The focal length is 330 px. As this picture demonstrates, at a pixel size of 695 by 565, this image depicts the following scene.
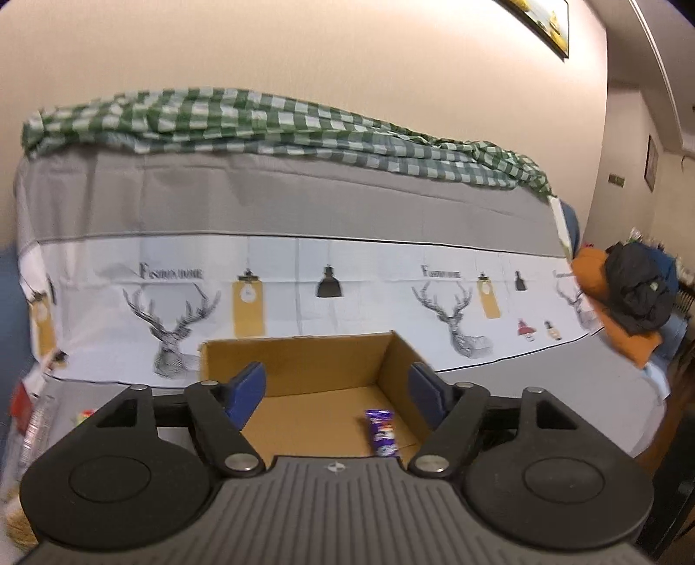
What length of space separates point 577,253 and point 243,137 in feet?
4.741

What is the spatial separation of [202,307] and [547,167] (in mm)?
1471

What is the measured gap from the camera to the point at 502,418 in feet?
0.279

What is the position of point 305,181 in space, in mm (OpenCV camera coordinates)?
(-66, -221, 625)

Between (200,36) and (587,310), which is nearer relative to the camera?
(200,36)

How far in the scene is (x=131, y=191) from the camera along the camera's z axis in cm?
48.1

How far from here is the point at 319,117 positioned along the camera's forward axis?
64.3cm

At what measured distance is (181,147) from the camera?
0.502 m

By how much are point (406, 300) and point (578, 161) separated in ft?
4.770

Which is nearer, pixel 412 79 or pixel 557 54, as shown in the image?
pixel 412 79

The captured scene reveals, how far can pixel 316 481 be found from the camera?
0.182 feet

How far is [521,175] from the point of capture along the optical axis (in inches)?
35.89

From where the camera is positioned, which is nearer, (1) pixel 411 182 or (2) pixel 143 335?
(2) pixel 143 335

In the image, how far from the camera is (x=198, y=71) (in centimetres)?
58.3

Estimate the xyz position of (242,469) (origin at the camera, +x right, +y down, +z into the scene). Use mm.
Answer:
(-20, 37, 57)

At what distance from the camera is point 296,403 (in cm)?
44.0

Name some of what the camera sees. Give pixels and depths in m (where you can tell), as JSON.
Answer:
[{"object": "loose packets", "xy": [26, 404]}, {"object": "open brown cardboard box", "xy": [304, 361], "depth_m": 0.432}]

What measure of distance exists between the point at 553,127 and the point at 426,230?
3.370ft
